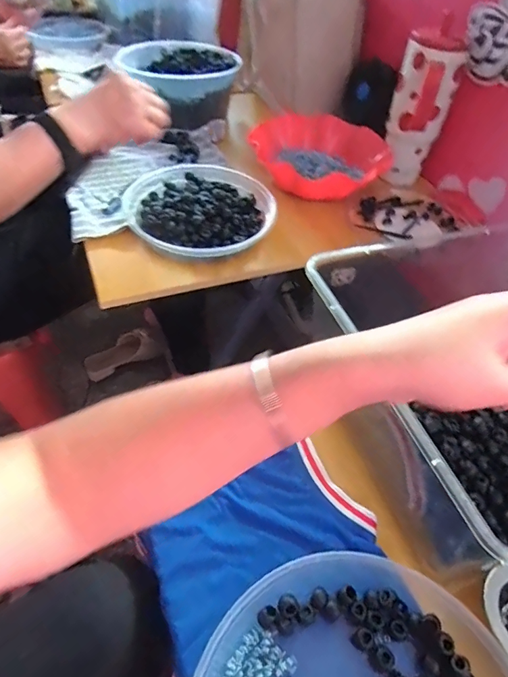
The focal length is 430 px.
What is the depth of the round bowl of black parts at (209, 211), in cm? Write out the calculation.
Edge pixels: (123, 211), (277, 211)
Actual span ≈ 21.4 cm
Apparent span = 277 − 123 = 154 px
Distance from the camera = focal length × actual span / apparent span = 430 × 21.4 / 154 = 59.8 cm
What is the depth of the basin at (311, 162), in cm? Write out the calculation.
Edge pixels: (255, 155), (392, 158)
Actual span ≈ 23.7 cm
Apparent span = √((392 − 255)² + (158 − 155)²) = 137 px
Distance from the camera = focal length × actual span / apparent span = 430 × 23.7 / 137 = 74.4 cm
